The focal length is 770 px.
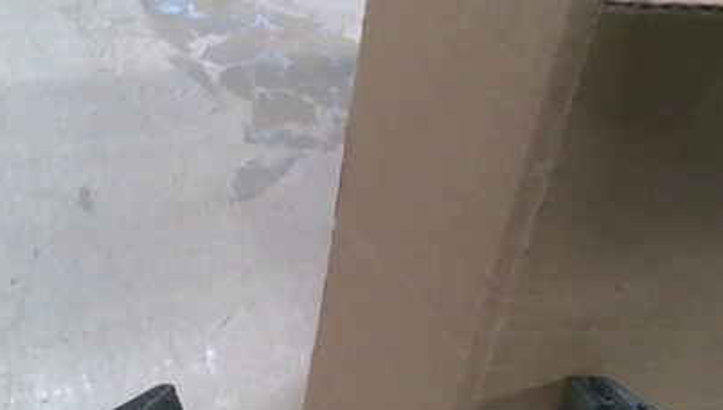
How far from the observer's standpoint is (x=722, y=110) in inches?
4.71

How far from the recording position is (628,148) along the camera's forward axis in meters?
0.119

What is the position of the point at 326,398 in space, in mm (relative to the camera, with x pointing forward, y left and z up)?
(196, 9, -49)

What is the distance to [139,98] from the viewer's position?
0.307 metres

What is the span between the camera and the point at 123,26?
12.79 inches

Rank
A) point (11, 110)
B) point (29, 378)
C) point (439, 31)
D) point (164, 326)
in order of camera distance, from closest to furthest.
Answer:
1. point (439, 31)
2. point (29, 378)
3. point (164, 326)
4. point (11, 110)

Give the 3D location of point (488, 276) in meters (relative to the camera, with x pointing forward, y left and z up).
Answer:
(0.130, -0.022, -0.012)

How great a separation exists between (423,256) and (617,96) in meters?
0.050

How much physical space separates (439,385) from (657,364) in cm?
4.4

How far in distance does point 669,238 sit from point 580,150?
0.029 meters

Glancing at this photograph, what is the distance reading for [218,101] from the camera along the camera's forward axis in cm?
32.1

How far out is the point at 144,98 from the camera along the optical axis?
12.15 inches

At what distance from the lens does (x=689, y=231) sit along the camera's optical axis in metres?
0.131

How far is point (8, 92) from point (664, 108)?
0.241 metres

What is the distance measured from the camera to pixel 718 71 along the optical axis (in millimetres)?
116

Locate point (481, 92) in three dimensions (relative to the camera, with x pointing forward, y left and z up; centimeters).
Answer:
(12.6, -2.0, 1.8)

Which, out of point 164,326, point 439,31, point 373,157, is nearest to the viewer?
point 439,31

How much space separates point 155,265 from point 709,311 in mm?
187

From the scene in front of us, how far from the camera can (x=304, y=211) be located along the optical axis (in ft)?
1.009

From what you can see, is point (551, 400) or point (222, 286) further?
point (222, 286)

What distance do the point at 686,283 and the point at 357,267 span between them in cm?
7.0

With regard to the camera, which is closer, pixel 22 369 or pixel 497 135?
pixel 497 135
